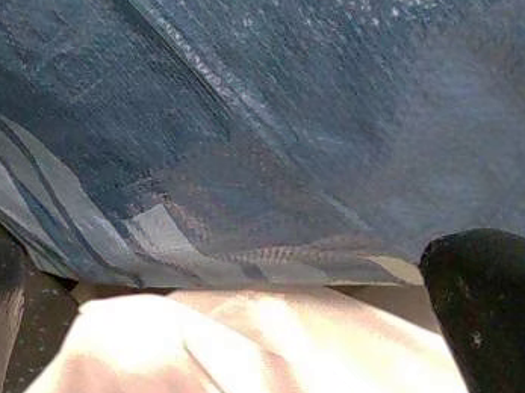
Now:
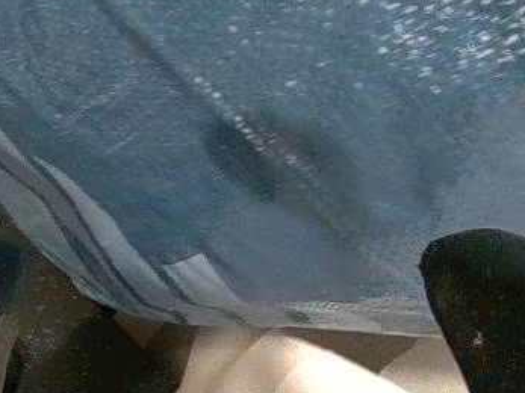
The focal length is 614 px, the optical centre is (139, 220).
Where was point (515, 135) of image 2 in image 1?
[444, 64]
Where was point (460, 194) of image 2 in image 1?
[397, 125]
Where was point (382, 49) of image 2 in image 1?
out of view
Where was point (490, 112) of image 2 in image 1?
[423, 43]
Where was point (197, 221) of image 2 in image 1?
[157, 169]
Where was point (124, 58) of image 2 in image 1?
[90, 2]
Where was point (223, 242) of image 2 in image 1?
[181, 190]
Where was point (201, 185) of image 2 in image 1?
[162, 130]
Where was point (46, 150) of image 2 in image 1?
[9, 105]
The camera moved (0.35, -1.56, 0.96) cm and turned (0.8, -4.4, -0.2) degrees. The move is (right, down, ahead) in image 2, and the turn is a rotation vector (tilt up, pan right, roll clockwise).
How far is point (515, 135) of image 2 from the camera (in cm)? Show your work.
Same point in image 1: (444, 64)
Lens distortion: small
Corrected for the turn = (444, 64) rotated by (-0.8, 4.4, 0.2) degrees = (505, 68)
Parallax in y = 68 - 135 = -67 px
Pixels from centre = 68 - 220 = -152 px
Depth = (focal length × move down - pixels from centre × move ahead) / parallax = (614 × (-1.56) - (-152) × 0.96) / (-67) = (-957.84 - (-145.92)) / (-67) = -811.92 / (-67) = 12.1 cm
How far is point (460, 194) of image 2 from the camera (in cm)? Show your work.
Same point in image 1: (397, 125)
Lens distortion: small
Corrected for the turn = (397, 125) rotated by (-0.8, 4.4, 0.2) degrees = (454, 131)
Parallax in y = 131 - 194 = -63 px
Pixels from centre = 131 - 220 = -89 px
Depth = (focal length × move down - pixels from centre × move ahead) / parallax = (614 × (-1.56) - (-89) × 0.96) / (-63) = (-957.84 - (-85.44)) / (-63) = -872.4 / (-63) = 13.8 cm
